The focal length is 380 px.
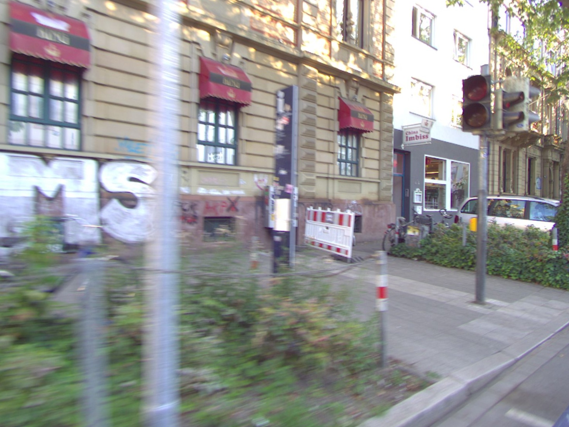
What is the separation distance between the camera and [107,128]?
7379 mm

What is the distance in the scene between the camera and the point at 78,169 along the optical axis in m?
7.07

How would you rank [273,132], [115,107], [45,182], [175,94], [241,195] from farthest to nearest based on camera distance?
1. [273,132]
2. [241,195]
3. [115,107]
4. [45,182]
5. [175,94]

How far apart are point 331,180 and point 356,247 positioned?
219 centimetres

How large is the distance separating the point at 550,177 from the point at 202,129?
80.3ft

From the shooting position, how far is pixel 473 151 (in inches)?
707

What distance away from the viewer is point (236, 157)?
948 cm

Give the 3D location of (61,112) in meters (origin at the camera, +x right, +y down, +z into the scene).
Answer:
(-4.07, -1.78, 6.92)

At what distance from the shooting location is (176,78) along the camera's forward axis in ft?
7.16

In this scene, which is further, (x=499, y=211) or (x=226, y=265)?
(x=499, y=211)

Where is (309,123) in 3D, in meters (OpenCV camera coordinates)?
(0.70, -2.44, 10.77)

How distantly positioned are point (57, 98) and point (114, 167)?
1511 millimetres

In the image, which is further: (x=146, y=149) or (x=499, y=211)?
(x=499, y=211)

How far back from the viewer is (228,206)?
30.0 ft

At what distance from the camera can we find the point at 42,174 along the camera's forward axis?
6.65 meters

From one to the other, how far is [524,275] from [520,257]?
35cm

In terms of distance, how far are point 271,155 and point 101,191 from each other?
14.2 ft

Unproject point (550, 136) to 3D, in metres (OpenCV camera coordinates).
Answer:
(16.87, -4.70, 24.55)

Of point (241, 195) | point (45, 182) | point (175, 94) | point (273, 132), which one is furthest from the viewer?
point (273, 132)

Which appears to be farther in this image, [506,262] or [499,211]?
[499,211]

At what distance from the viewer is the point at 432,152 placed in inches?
614

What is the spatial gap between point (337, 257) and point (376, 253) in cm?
141

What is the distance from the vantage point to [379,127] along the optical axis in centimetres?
1313
